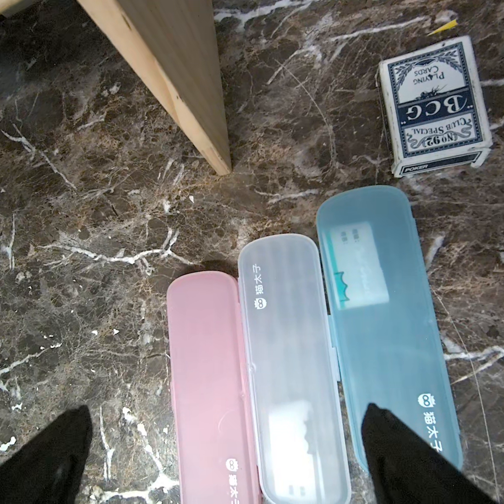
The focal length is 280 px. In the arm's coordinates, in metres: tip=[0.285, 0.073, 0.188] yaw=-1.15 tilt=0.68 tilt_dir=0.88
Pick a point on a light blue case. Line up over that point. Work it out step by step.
Light blue case: pixel (384, 334)
Where the gripper would land: (286, 346)
Offset right in the image ≈ 0.078 m
Offset up in the image ≈ 0.012 m
Image right, in the arm's axes = (cos(yaw), sin(yaw)) = (cos(-1.15), sin(-1.15)) = (0.408, -0.913)
Image up, in the arm's axes = (-sin(yaw), cos(yaw)) = (0.913, 0.408)
Move = offset right · image right + offset up · image up = 0.078 · (0.408, -0.913) + 0.012 · (0.913, 0.408) = (0.043, -0.066) m
Goal = tip + move = (0.285, 0.073) + (0.043, -0.066) = (0.328, 0.007) m
Distance to move = √(0.043² + (-0.066)²) = 0.079 m
Lined up before moving (within 0.02 m)? 0.079 ≥ 0.02, so no
